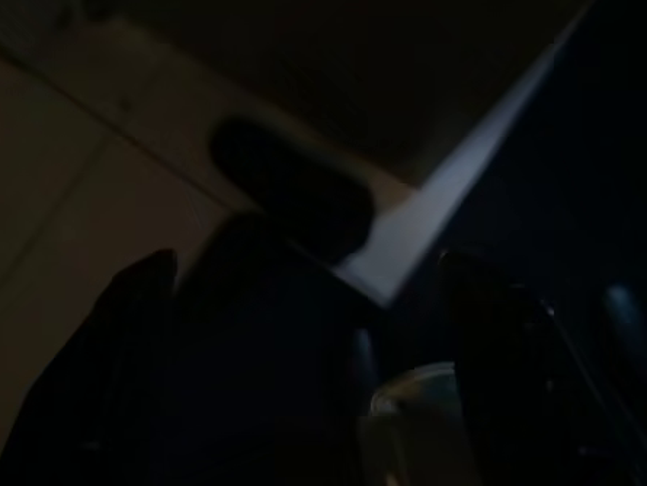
is the spot at [452, 133] closer than 30 inches to the camera Answer: yes
Is the spot at [197, 165] more than 40 inches from where the picture was taken? Answer: no
So how far away from us is the spot at [356, 229] in this picture? Answer: approximately 28.5 inches
